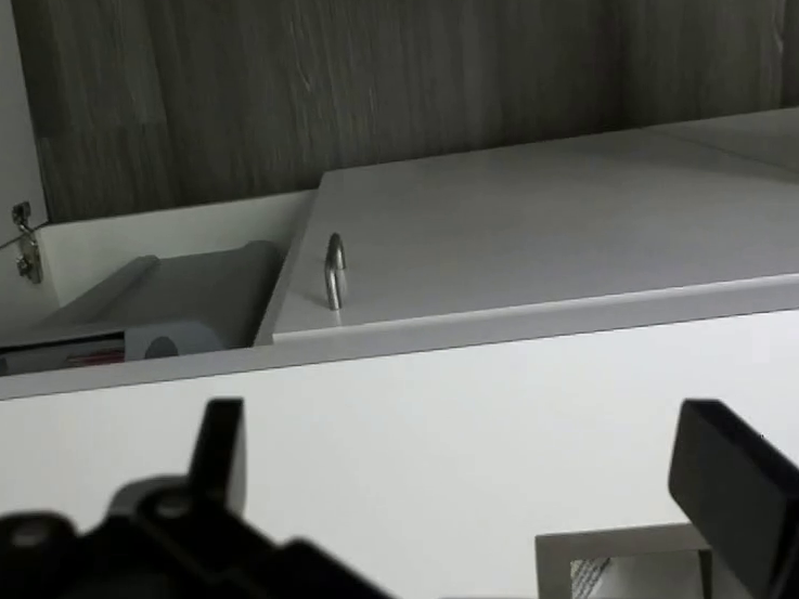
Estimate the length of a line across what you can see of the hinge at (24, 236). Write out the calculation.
Real span: about 11.3 cm
Edge pixels: (20, 203), (31, 281)
Span in pixels = sqrt((31 - 20)^2 + (281 - 203)^2) = 79 px
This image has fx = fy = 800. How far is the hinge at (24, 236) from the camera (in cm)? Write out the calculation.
Depth = focal length * real span / span in pixels = 800 * 11.3 / 79 = 114.4 cm
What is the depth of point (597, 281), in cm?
52.4
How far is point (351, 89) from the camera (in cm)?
125.5
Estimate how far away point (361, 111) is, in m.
1.263
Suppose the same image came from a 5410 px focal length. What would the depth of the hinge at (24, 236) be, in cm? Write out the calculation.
Depth = focal length * real span / span in pixels = 5410 * 11.3 / 79 = 773.8 cm
